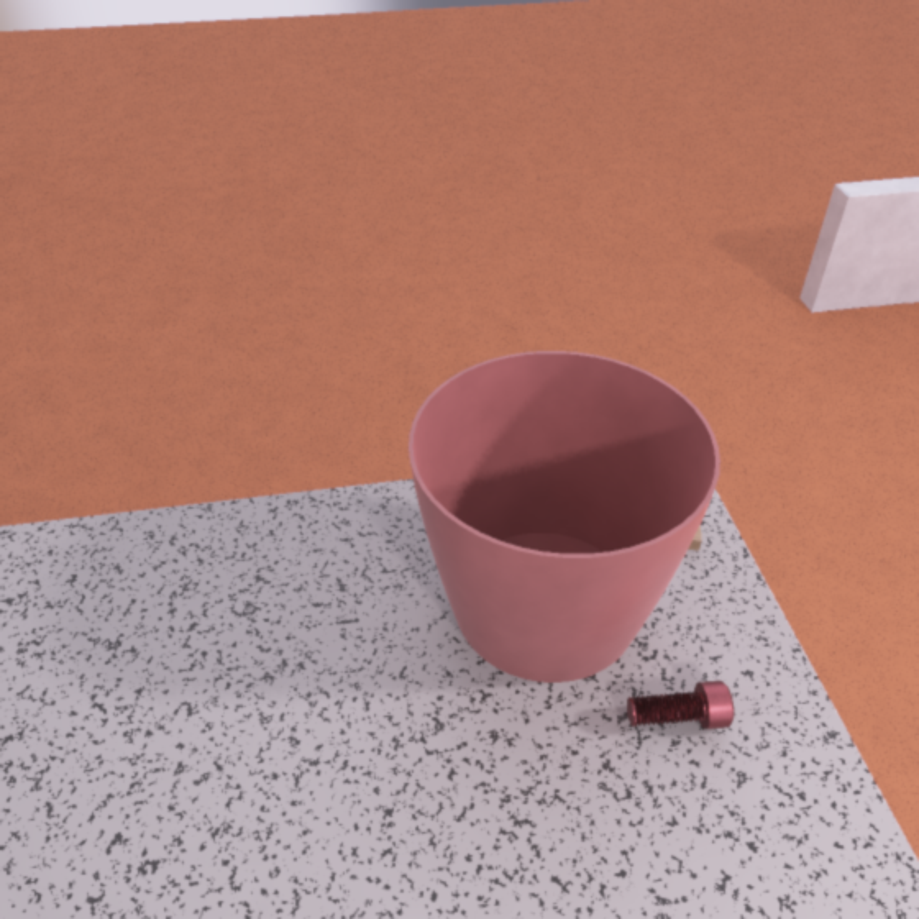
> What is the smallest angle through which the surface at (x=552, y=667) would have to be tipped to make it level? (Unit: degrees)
about 78 deg
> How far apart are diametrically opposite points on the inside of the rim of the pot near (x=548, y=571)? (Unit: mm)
about 190 mm
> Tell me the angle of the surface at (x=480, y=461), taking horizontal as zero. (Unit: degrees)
about 80 deg
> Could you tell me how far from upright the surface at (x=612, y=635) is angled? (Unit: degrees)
about 11 deg
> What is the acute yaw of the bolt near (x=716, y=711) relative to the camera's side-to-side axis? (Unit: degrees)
about 5 deg
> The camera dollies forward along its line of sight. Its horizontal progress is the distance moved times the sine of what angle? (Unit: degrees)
about 47 deg
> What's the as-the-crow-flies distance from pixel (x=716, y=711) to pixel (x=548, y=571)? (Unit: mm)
about 172 mm
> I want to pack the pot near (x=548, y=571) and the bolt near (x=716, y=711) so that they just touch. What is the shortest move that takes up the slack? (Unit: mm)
about 30 mm
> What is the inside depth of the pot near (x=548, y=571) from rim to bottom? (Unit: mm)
about 163 mm
